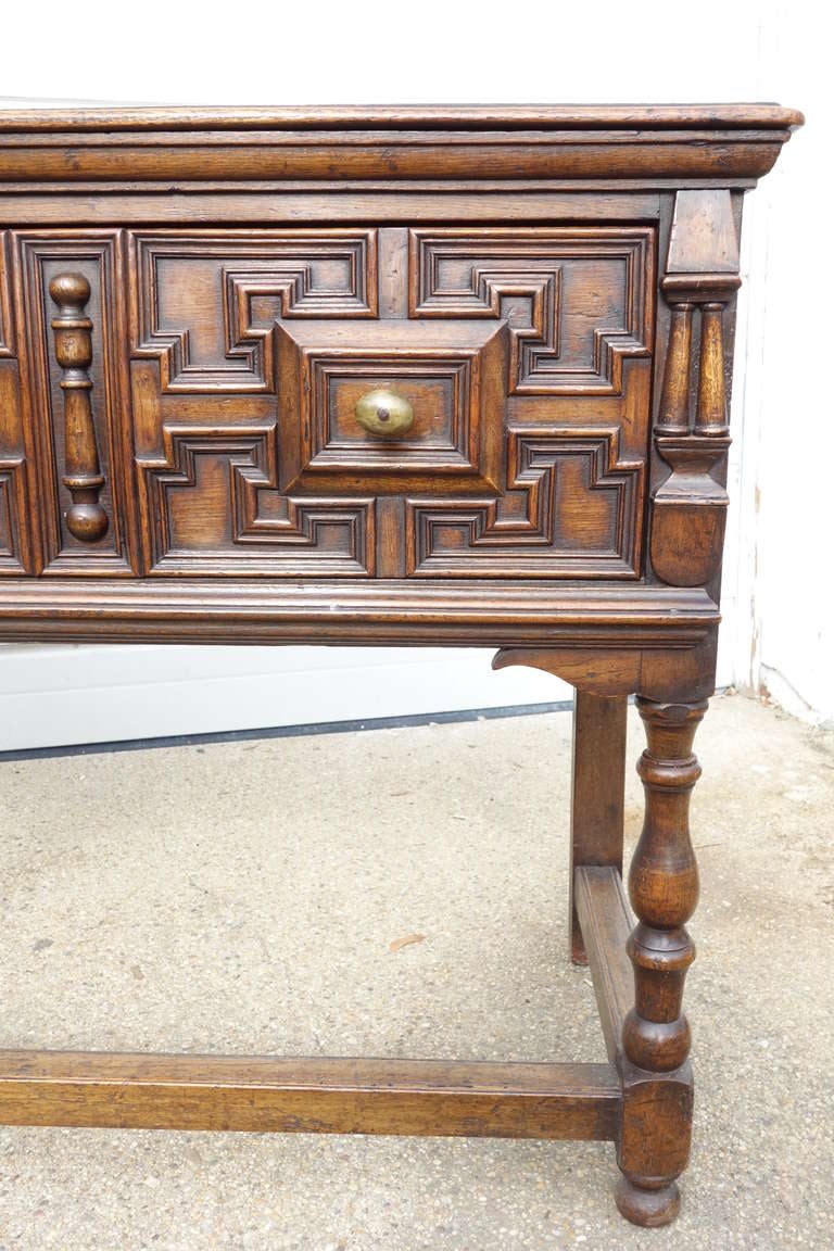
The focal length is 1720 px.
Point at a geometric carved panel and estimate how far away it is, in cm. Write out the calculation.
Location: (239, 297)
Opposite edges: (131, 329), (374, 262)
Size in pixels = sqrt((374 - 131)^2 + (329 - 262)^2) = 252 px
Actual size: about 18.4 cm
Distance = focal length * actual size / size in pixels = 1720 * 18.4 / 252 = 125.6 cm
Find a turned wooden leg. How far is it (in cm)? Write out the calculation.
Location: (658, 972)
Opposite edges: (651, 1224), (669, 706)
Size in pixels = sqrt((669 - 651)^2 + (1224 - 706)^2) = 518 px
Actual size: about 41.5 cm
Distance = focal length * actual size / size in pixels = 1720 * 41.5 / 518 = 137.8 cm
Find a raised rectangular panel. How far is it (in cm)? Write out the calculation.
Location: (406, 371)
Opposite edges: (279, 404), (504, 404)
Size in pixels = 504 - 279 = 225 px
Actual size: about 16.5 cm
Distance = focal length * actual size / size in pixels = 1720 * 16.5 / 225 = 126.1 cm
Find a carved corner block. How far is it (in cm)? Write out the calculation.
Location: (709, 422)
Opposite edges: (683, 584), (705, 190)
Size in pixels = sqrt((705 - 683)^2 + (584 - 190)^2) = 395 px
Actual size: about 28.7 cm
Distance = focal length * actual size / size in pixels = 1720 * 28.7 / 395 = 125.0 cm
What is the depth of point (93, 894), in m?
1.991
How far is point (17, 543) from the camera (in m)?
1.304
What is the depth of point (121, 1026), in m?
1.681
